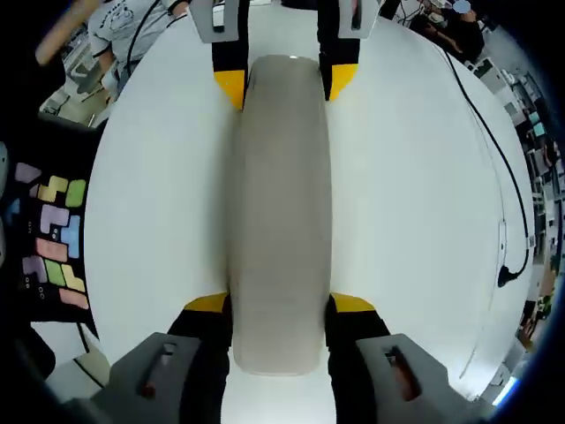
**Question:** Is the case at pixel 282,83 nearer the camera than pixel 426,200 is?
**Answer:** yep

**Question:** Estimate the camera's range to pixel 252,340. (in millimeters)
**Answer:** It's 86 millimeters away.

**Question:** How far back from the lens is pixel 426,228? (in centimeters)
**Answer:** Somewhere near 12.6 centimeters.

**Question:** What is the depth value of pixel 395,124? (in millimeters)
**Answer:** About 139 millimeters.

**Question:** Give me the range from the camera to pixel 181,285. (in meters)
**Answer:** Maybe 0.119 meters.

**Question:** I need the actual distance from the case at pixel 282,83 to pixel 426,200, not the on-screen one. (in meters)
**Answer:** That's roughly 0.153 meters.

